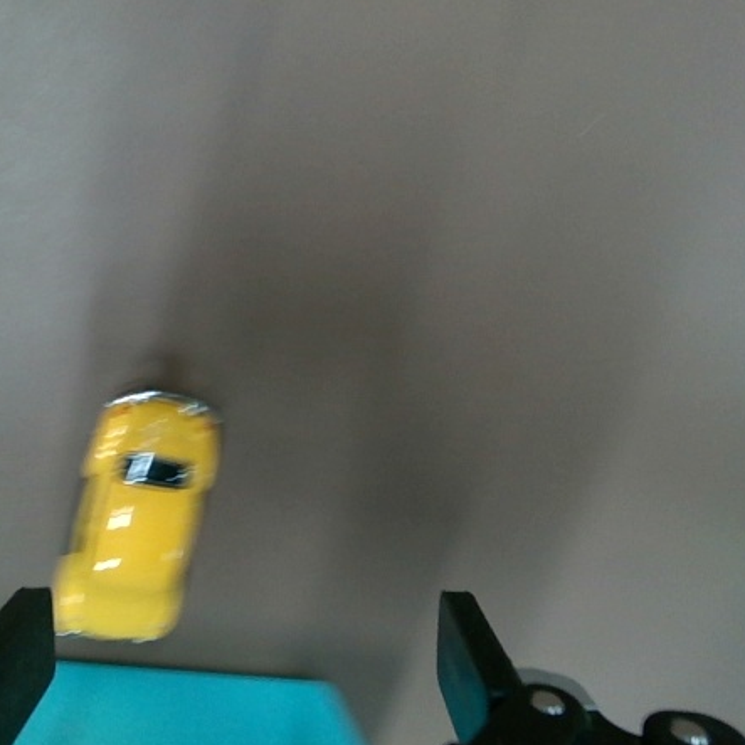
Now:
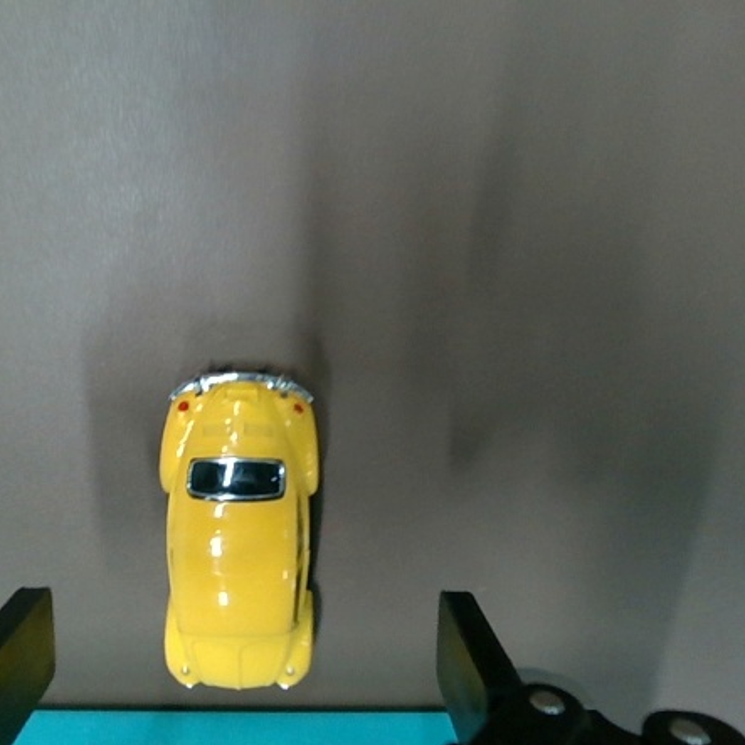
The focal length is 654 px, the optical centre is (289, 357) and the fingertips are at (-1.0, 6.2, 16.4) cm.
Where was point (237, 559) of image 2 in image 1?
[146, 536]
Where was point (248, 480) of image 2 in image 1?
[165, 475]
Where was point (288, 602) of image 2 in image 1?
[173, 573]
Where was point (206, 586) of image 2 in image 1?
[116, 553]
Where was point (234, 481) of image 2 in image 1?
[154, 475]
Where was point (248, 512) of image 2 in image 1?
[161, 499]
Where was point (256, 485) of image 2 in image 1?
[170, 479]
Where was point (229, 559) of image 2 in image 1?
[140, 535]
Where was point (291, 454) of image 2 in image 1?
[200, 460]
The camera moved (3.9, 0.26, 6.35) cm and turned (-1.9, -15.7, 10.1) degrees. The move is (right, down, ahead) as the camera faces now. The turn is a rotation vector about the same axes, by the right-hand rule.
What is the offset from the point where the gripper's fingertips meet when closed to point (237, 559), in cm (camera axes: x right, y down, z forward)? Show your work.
In image 1: (146, 536)
Lens distortion: small
Without the rotation = (146, 536) rotated by (1.9, 15.7, -10.1) degrees = (358, 516)
Parallax in x = 358 − 237 = 121 px
Pixels from centre = 358 − 289 = 69 px
Depth = (focal length × move right − pixels from centre × move ahead) / parallax = (654 × 3.9 − 69 × 6.35) / 121 = (2550.6 − 438.15) / 121 = 2112.45 / 121 = 17.5 cm
Right of the camera = (x − centre x) × depth / focal length = (237 − 289) × 17.5 / 654 = -1.4 cm
Down from the camera = (y − centre y) × depth / focal length = (559 − 357) × 17.5 / 654 = 5.4 cm
From the fingertips = (right, down, depth) − fingertips = (-1.4, 5.4, 17.5) − (-1.0, 6.2, 16.4) = (-0.4, -0.8, 1.1) cm
Would the fingertips close on that exact spot? maybe
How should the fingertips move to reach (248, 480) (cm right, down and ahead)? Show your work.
In image 1: (165, 475)
Lens distortion: small
Without the rotation = (165, 475) rotated by (1.9, 15.7, -10.1) degrees = (365, 456)
Parallax in x = 365 − 248 = 117 px
Pixels from centre = 365 − 289 = 76 px
Depth = (focal length × move right − pixels from centre × move ahead) / parallax = (654 × 3.9 − 76 × 6.35) / 117 = (2550.6 − 482.6) / 117 = 2068 / 117 = 17.7 cm
Right of the camera = (x − centre x) × depth / focal length = (248 − 289) × 17.7 / 654 = -1.1 cm
Down from the camera = (y − centre y) × depth / focal length = (480 − 357) × 17.7 / 654 = 3.3 cm
From the fingertips = (right, down, depth) − fingertips = (-1.1, 3.3, 17.7) − (-1.0, 6.2, 16.4) = (-0.1, -2.9, 1.3) cm
Would the fingertips close on that exact spot? no
